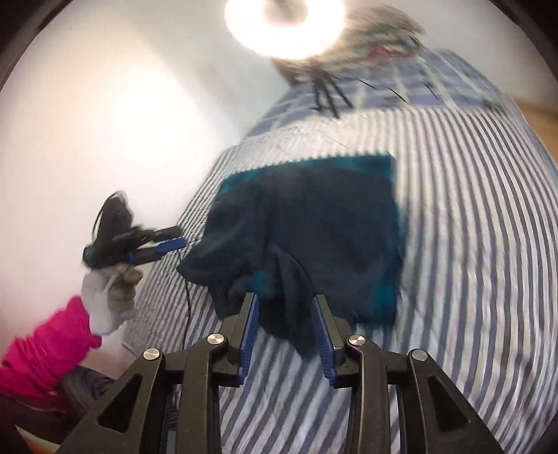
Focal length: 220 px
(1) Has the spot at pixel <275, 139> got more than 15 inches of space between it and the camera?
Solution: yes
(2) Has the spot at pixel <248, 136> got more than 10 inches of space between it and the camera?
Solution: yes
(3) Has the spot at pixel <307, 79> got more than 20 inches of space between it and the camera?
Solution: yes
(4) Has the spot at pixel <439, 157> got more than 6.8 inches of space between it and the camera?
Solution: yes
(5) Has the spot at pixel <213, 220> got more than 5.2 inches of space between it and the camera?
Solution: yes
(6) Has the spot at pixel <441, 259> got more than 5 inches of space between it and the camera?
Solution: yes
